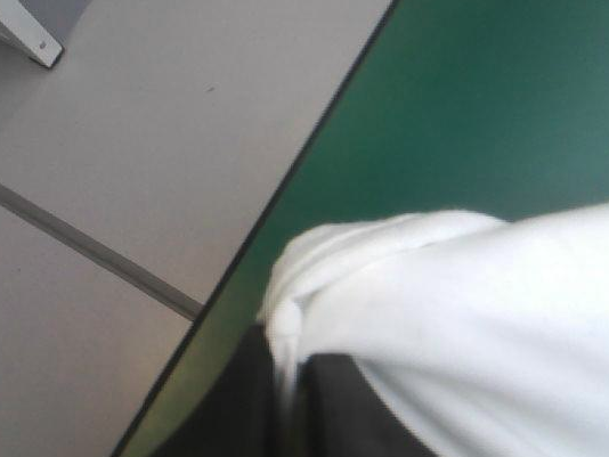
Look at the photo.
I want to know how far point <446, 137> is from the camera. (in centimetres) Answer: 20.4 cm, roughly.
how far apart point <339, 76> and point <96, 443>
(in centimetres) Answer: It comes to 15.6 cm.
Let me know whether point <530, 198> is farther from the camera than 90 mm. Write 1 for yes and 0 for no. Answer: 1
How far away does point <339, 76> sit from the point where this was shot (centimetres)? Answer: Approximately 21.6 cm.
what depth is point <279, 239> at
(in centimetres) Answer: Looks like 20.0 cm.
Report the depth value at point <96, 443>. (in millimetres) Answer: Estimated at 188 mm.
